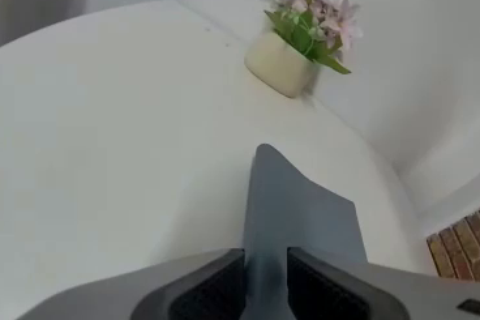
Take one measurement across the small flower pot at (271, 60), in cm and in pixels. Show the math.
True span ≈ 12.4 cm
Edges: (252, 44), (306, 86)
Apparent span = √((306 − 252)² + (86 − 44)²) = 68 px
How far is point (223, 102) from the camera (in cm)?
22.4
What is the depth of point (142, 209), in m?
0.102
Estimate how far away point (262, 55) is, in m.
0.318
